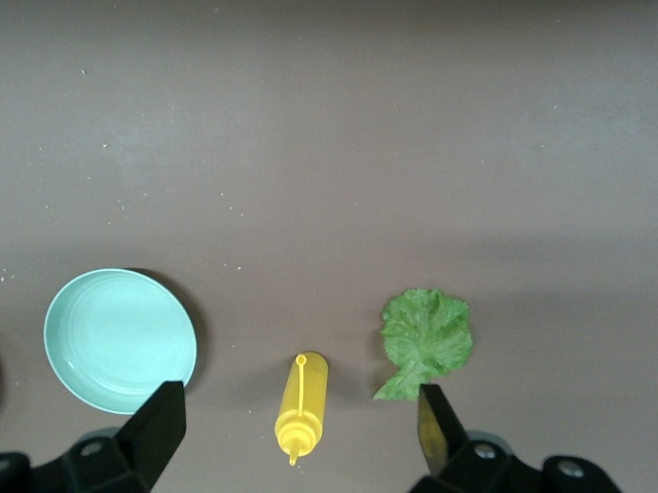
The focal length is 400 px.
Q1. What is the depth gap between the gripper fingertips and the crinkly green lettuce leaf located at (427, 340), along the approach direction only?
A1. 33.1 cm.

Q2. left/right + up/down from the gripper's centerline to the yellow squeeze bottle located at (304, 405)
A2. Left 1.5 cm; down 12.9 cm.

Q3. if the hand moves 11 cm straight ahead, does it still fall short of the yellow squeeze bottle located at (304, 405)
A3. Yes.

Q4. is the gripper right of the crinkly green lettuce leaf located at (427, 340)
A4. No.

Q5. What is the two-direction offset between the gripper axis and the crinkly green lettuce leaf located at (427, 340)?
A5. Right 13.5 cm; down 9.7 cm.

